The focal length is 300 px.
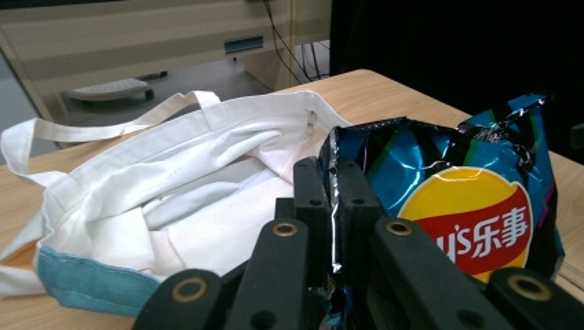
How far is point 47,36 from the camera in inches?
42.58

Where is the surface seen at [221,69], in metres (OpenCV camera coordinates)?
(-0.530, -0.712, 2.215)

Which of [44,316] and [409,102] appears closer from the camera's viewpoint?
[44,316]

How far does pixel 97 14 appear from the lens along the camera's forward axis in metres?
1.13

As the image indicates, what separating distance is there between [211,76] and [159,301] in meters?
2.24

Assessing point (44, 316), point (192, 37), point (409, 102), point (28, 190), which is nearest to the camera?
point (44, 316)

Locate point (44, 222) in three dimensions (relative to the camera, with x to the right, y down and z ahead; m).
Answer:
(-0.175, 0.040, 0.209)

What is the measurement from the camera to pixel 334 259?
3.23 inches

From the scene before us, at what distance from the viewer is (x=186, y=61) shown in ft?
4.63

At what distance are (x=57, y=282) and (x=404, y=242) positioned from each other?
0.20 meters

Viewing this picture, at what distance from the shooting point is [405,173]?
0.13 m

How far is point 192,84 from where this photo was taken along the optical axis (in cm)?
200.7

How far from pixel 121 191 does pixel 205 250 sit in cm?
10.9

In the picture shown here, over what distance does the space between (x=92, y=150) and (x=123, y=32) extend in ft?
3.35

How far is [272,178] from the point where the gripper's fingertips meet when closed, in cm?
26.0

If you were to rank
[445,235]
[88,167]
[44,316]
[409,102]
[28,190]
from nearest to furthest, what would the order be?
[445,235] → [44,316] → [88,167] → [28,190] → [409,102]

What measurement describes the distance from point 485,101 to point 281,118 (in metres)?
1.19

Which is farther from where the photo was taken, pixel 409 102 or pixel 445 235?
pixel 409 102

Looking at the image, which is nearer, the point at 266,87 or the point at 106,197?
the point at 106,197

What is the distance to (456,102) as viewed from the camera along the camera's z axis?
1.32 metres

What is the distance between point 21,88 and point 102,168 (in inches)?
46.03

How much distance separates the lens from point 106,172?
30.3 centimetres

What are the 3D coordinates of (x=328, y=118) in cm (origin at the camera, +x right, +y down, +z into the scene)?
(4.0, -5.2, 33.3)

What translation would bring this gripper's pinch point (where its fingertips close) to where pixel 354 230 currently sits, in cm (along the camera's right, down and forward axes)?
(0.7, 1.0, -3.4)

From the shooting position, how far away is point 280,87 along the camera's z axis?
6.179 ft

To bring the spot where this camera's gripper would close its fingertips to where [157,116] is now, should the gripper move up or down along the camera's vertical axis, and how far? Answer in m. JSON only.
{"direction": "up", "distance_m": 0.085}

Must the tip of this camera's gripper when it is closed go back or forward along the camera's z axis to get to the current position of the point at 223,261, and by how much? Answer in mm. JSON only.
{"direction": "forward", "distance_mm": 172}
